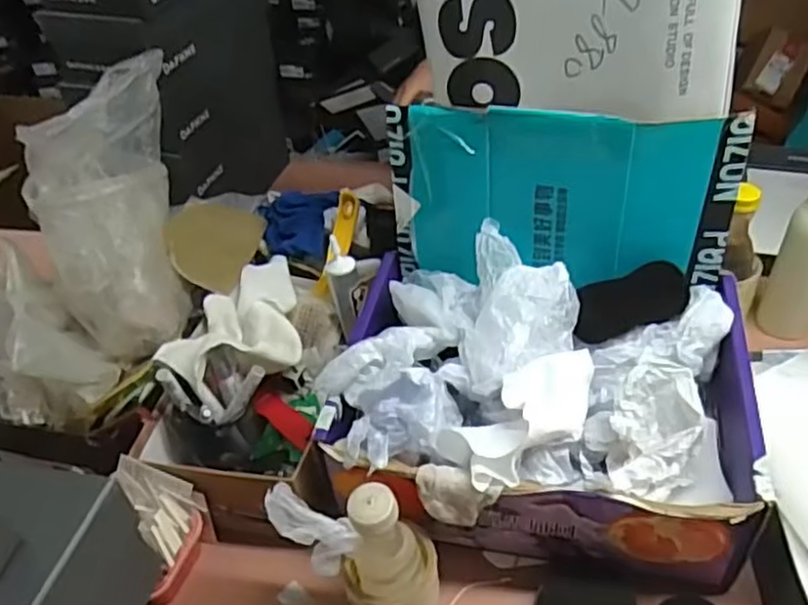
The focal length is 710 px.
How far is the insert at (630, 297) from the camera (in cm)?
75.3
